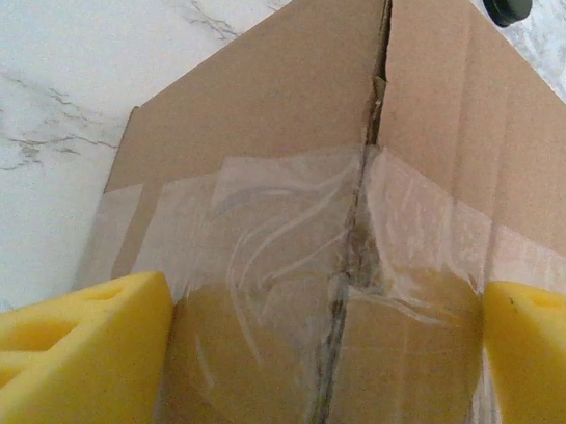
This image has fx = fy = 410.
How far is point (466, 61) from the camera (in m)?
0.10
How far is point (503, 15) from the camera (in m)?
0.25
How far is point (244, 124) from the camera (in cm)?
10.7
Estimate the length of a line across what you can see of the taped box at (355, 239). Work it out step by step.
Actual size ≈ 13.1 cm
Opposite edges: (164, 373), (558, 99)
Apparent size = √((558 - 164)² + (373 - 99)²) = 480 px
